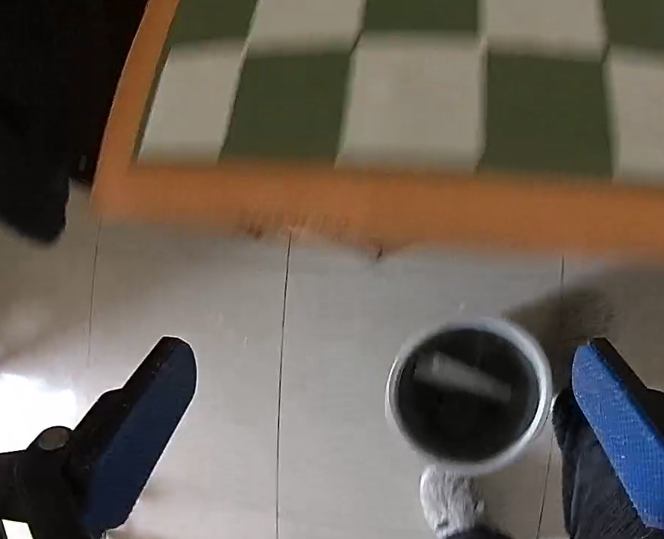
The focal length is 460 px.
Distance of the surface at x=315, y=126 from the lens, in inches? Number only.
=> 9.9
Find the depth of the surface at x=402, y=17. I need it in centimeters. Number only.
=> 24.5
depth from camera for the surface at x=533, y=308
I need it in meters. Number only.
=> 0.885
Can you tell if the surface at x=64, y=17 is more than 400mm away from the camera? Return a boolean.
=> True
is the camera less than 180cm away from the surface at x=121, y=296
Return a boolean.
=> True
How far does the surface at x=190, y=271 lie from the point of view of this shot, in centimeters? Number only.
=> 110.5
